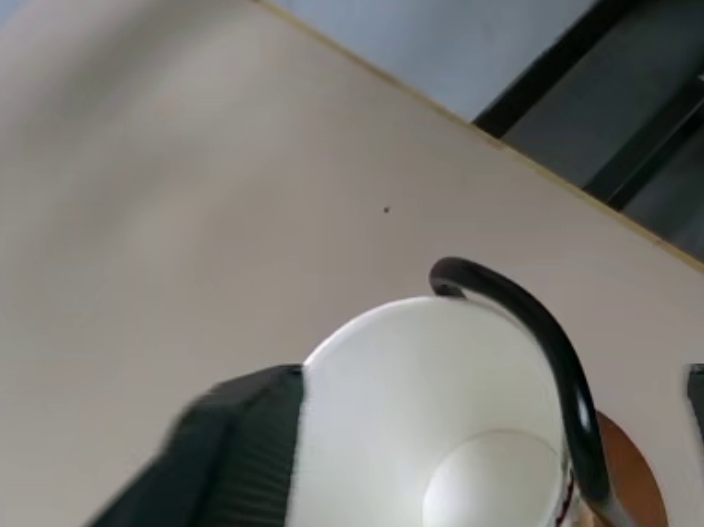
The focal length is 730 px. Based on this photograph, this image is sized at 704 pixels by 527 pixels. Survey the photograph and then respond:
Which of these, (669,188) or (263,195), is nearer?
(263,195)

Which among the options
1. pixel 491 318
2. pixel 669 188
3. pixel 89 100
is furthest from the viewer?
pixel 669 188

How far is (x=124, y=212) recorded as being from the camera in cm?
40.0

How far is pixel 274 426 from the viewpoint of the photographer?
88mm

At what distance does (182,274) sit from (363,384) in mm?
186

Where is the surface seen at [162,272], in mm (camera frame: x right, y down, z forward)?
(-93, 5, 369)

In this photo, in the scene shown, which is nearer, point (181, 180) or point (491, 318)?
point (491, 318)

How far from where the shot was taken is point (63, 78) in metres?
0.472

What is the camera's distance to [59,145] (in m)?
0.445

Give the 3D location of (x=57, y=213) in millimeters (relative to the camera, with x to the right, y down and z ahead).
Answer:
(-161, -26, 419)

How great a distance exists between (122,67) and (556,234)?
0.292m

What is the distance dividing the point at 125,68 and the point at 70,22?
7.1 cm

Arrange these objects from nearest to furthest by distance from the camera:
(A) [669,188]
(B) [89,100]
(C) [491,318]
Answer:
(C) [491,318] → (B) [89,100] → (A) [669,188]

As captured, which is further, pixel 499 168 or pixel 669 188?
pixel 669 188

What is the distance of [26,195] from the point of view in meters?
0.436

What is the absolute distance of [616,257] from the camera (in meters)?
0.276

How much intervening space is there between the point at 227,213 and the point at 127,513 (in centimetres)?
31.0

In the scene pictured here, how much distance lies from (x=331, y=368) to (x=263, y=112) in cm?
23.3

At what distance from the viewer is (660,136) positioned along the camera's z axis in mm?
974

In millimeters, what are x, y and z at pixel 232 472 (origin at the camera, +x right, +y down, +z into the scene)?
(-12, 21, 73)

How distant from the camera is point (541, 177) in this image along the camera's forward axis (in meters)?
0.308

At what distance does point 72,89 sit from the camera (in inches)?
18.28

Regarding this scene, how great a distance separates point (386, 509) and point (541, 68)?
94.6 cm
